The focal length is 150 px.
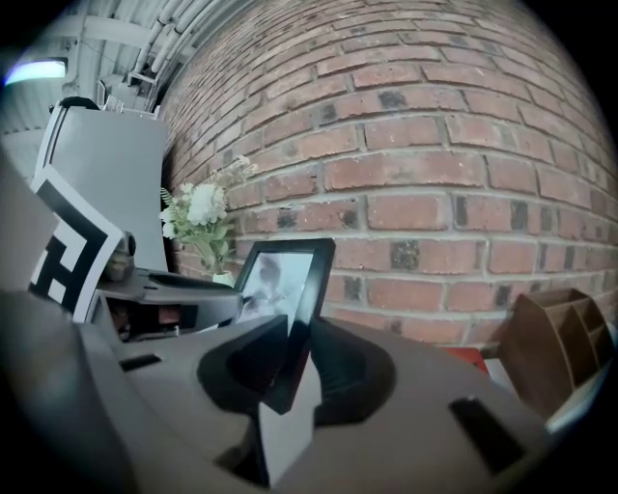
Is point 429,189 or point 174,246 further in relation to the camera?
point 174,246

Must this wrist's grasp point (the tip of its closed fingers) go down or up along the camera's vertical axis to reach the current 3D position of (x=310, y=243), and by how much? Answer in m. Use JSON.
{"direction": "up", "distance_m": 0.056}

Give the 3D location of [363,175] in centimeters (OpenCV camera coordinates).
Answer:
(8.7, -10.0, 18.2)

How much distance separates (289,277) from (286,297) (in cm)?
2.0

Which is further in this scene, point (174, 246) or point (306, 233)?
point (174, 246)

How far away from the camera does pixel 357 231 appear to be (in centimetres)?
19.9

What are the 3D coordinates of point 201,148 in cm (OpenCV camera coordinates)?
(-32.5, -32.3, 36.6)

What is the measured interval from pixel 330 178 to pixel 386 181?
0.263 feet

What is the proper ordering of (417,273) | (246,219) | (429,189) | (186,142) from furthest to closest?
(186,142), (246,219), (417,273), (429,189)

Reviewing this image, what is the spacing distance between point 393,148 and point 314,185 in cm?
12.7

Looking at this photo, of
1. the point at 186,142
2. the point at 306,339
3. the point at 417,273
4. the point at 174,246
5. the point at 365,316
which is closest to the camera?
the point at 306,339

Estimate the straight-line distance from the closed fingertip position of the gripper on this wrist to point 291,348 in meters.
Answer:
0.04

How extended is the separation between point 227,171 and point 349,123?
11.33 inches

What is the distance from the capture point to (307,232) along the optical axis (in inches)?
9.34

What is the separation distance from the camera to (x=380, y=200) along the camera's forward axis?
6.97 inches

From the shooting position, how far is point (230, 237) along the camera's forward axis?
1.110 feet

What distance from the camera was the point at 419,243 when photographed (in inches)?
6.33

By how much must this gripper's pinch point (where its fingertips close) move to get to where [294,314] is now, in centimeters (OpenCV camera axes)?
(0.1, 0.7, 1.6)

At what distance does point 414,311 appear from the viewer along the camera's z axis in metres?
0.17

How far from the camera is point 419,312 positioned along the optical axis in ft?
0.55

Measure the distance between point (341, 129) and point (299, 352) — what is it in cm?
28.4

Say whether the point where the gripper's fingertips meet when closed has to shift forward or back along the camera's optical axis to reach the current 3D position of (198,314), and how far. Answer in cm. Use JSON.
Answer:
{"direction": "back", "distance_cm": 2.1}

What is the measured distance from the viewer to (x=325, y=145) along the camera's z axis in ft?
0.65

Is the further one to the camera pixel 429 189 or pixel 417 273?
pixel 417 273

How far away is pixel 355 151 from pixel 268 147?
0.543ft

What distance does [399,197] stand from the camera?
6.48 inches

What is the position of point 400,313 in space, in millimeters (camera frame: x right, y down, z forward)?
(147, 98, 182)
